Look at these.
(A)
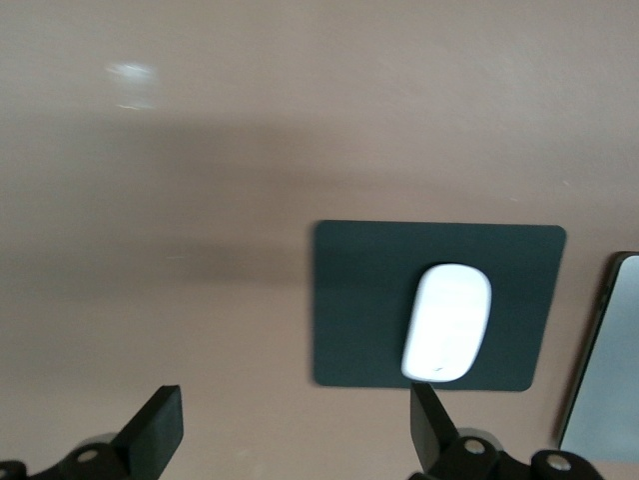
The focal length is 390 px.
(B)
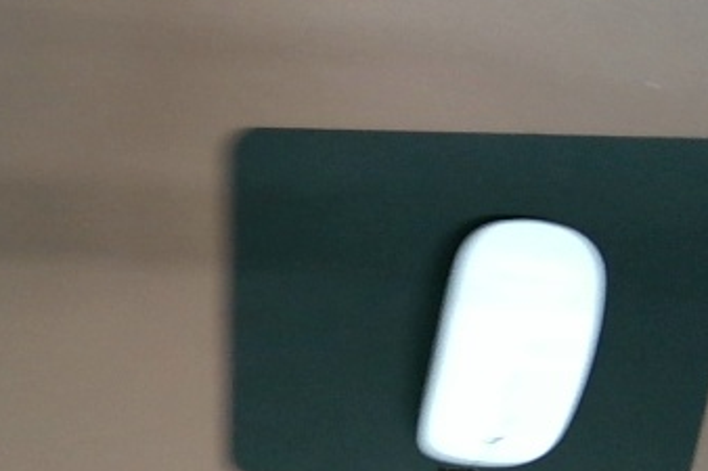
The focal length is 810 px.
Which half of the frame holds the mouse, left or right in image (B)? right
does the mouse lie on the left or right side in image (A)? right
